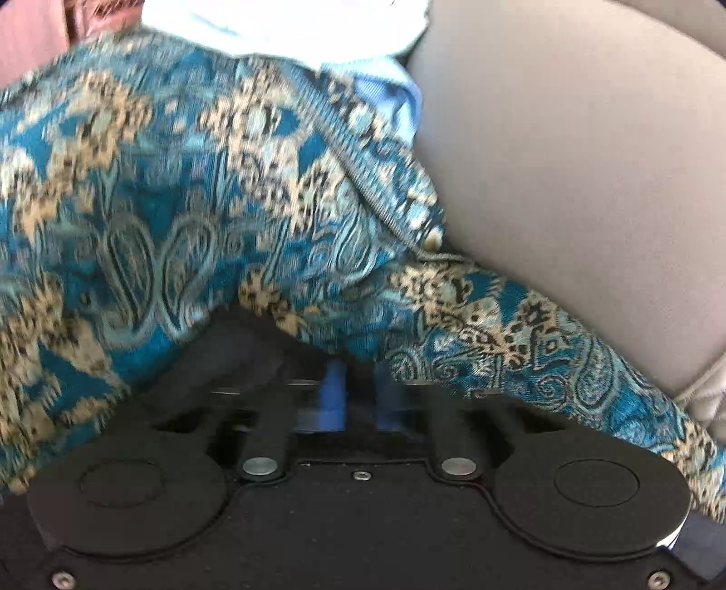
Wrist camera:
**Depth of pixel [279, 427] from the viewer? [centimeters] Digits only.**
7.3

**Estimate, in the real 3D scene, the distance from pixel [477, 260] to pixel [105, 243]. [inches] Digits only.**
9.7

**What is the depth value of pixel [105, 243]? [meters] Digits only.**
0.141

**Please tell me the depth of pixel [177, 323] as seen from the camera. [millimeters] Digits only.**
169

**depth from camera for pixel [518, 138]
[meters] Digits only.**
0.188

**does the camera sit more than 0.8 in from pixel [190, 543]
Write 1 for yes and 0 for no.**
1

